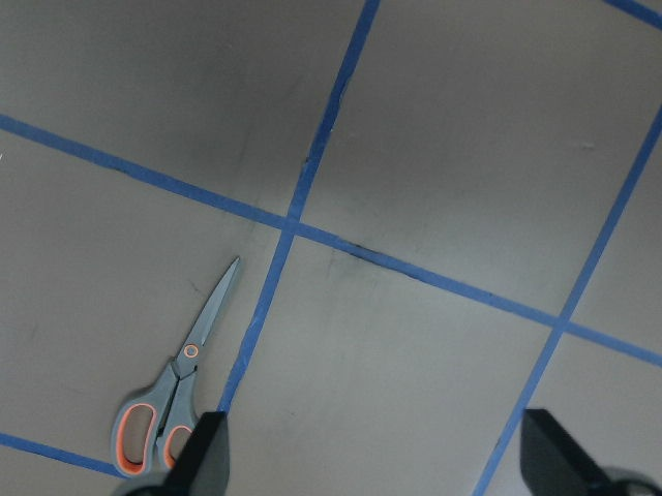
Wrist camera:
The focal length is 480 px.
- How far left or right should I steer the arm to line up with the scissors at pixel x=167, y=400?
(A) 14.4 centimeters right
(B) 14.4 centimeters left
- (B) 14.4 centimeters left
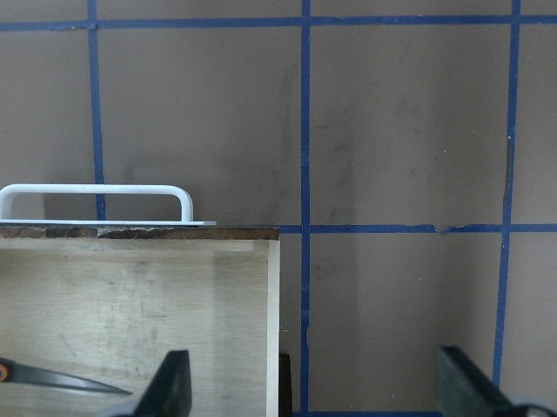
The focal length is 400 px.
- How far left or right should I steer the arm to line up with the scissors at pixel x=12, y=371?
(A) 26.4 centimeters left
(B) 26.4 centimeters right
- (A) 26.4 centimeters left
